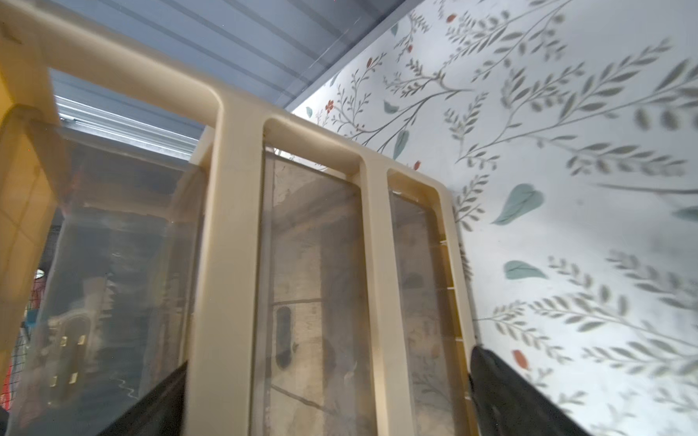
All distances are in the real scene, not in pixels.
Measured point to point, point (182, 375) and point (639, 413) are 19.0 centimetres apart.
Out of point (516, 367) and point (639, 413), the one further from the camera is point (516, 367).
Looking through the camera, point (570, 188) is about 15.1 centimetres away.
From where the picture was taken, point (182, 375) is about 7.6 centimetres away.
The direct distance between point (256, 81) and point (528, 147) works out to 46.8 centimetres.
